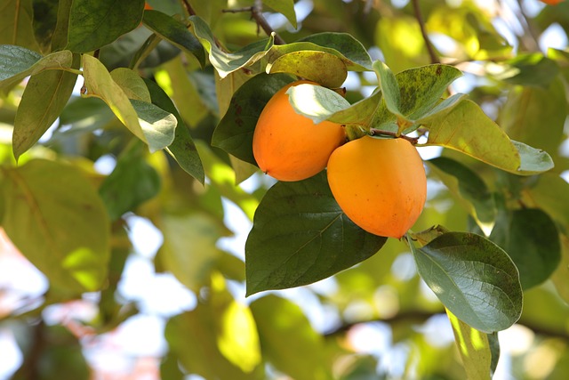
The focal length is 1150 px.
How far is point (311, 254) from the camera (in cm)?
80.8
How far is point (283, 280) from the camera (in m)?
0.794
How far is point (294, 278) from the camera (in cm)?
79.4
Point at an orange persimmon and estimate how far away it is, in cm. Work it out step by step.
Position in the image: (379, 184)
Edges: (343, 145), (413, 223)
Span in the image = √((413 − 343)² + (223 − 145)²) = 105 px
Actual span ≈ 6.5 cm
Distance = focal length × actual span ÷ span in the image = 1150 × 6.5 ÷ 105 = 71.2 cm
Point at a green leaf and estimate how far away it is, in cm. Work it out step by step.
Position in the image: (302, 238)
Edges: (245, 255), (384, 238)
Span in the image = √((384 − 245)² + (255 − 238)²) = 140 px
Actual span ≈ 9.9 cm
Distance = focal length × actual span ÷ span in the image = 1150 × 9.9 ÷ 140 = 81.3 cm
